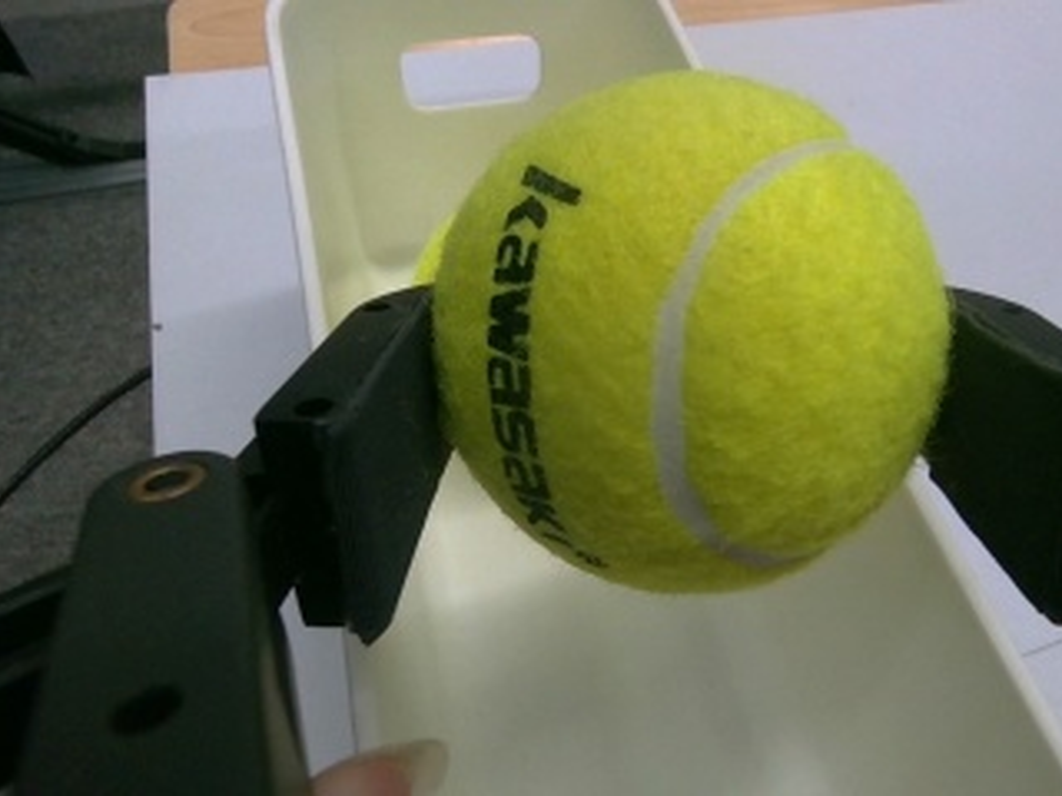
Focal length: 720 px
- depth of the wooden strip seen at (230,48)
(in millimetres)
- Approx. 335mm.
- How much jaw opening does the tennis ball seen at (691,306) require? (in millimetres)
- Approx. 54mm.
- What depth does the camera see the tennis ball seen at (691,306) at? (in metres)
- Approx. 0.063m.
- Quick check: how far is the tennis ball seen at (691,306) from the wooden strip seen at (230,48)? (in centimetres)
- Approx. 37.0cm.
